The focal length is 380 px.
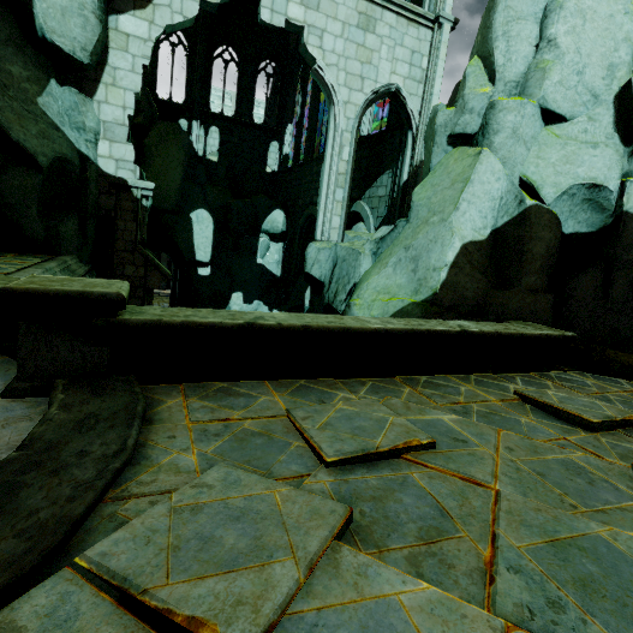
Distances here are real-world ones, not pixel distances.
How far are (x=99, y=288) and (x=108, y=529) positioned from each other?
237 cm

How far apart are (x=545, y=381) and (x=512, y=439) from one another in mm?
2925

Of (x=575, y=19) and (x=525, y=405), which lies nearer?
(x=525, y=405)

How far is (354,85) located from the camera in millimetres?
11374

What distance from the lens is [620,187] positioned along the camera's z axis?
717 centimetres

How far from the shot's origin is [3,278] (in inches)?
197

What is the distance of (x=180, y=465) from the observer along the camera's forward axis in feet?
9.14

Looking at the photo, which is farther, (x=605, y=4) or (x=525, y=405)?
(x=605, y=4)

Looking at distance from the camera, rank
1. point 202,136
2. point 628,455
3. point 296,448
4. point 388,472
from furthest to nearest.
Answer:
point 202,136 → point 628,455 → point 296,448 → point 388,472

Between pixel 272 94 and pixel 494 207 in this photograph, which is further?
pixel 272 94

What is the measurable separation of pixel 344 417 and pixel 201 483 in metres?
1.55

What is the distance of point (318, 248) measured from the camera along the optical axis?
1150 centimetres

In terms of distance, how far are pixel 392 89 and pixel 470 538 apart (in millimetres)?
12810

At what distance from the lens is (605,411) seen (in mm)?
4670

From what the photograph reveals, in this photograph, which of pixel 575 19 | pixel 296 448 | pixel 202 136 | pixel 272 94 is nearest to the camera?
pixel 296 448

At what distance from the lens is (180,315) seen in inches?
168

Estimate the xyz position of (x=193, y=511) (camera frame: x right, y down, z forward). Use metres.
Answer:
(-0.71, 1.13, 2.29)

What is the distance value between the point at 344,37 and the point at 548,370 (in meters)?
10.5

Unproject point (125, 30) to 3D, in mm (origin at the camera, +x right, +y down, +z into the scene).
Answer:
(-4501, -6759, 9009)

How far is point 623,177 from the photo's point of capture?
23.5 ft

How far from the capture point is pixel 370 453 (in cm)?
310

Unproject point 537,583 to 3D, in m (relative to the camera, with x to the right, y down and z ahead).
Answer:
(1.18, 1.42, 2.05)

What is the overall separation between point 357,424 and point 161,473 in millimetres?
1690
